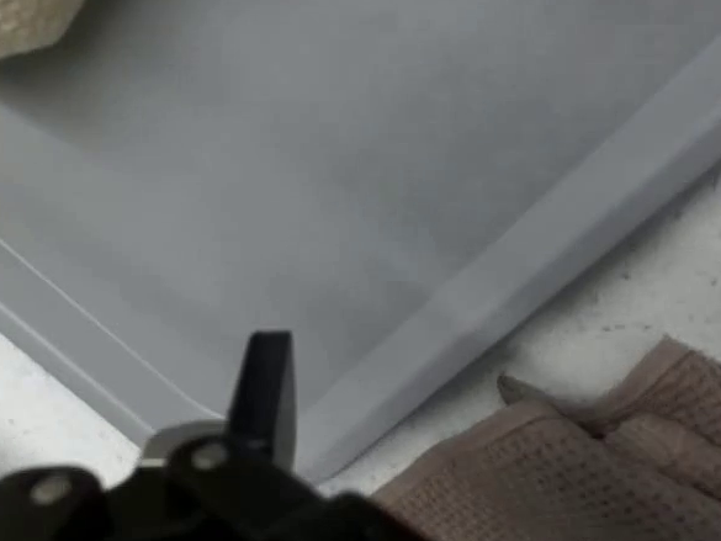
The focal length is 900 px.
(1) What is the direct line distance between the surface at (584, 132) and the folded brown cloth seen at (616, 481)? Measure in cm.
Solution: The actual distance between the surface at (584, 132) and the folded brown cloth seen at (616, 481) is close to 9.5 cm.
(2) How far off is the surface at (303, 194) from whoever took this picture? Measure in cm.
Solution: The surface at (303, 194) is at a depth of 27.7 cm.
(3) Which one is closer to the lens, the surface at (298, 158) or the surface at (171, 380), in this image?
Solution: From the camera's viewpoint, the closer of the surface at (298, 158) and the surface at (171, 380) is the surface at (298, 158).
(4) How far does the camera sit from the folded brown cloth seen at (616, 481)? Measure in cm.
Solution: Along the camera's viewing axis, the folded brown cloth seen at (616, 481) is 24.4 cm out.
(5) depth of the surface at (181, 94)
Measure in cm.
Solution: The estimated depth of the surface at (181, 94) from the camera is 27.4 cm.
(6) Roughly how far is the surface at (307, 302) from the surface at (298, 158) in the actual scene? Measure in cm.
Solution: Between the surface at (307, 302) and the surface at (298, 158), the distance is 5.0 cm.
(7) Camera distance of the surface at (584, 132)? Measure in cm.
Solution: The surface at (584, 132) is at a depth of 24.3 cm.
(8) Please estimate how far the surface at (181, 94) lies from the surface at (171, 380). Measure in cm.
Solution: The surface at (181, 94) and the surface at (171, 380) are 10.9 cm apart.
